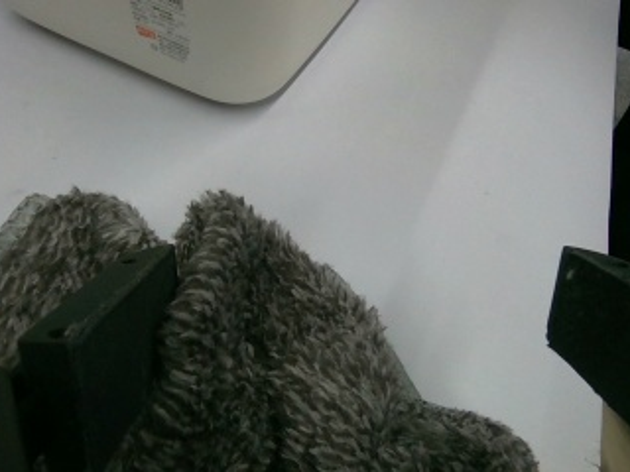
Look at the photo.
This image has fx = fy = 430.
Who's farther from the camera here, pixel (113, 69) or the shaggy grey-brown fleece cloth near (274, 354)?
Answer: pixel (113, 69)
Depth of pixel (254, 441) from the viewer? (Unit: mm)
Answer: 84 mm
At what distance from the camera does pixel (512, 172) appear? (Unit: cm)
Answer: 22.9 cm
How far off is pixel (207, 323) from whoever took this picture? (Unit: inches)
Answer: 3.5 in
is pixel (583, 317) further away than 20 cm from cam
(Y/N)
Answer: N
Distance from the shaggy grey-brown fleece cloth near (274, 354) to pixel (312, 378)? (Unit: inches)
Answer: 0.4 in
